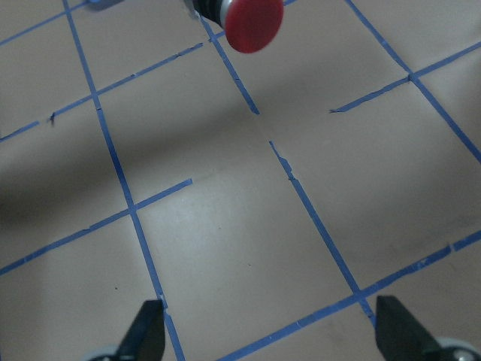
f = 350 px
Before grasping, in my camera's picture, do I need to go up or down to point straight at the red cap located at column 252, row 22?
Up
Where is the red cap located at column 252, row 22 left-right relative to the gripper fingers, and how far? In centimetres, please.
Left: 0.5 cm
Along the direction of approach, how far does the red cap located at column 252, row 22 lie ahead of the tips? In centimetres, please.
About 10.5 cm
